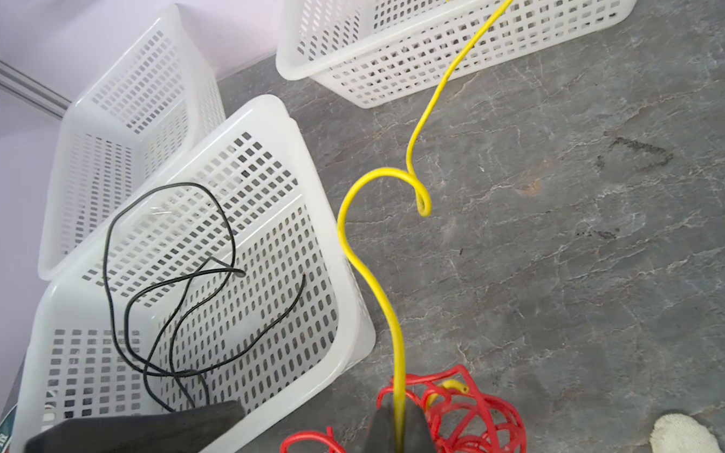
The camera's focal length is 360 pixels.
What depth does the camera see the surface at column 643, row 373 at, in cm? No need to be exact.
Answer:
About 21 cm
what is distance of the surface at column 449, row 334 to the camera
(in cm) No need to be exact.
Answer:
About 29 cm
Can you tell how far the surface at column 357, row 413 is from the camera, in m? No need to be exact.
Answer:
About 0.30 m
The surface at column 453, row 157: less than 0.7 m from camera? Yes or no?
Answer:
Yes
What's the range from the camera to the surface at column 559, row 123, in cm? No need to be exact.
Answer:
About 30 cm
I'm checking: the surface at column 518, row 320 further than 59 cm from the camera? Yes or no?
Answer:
No
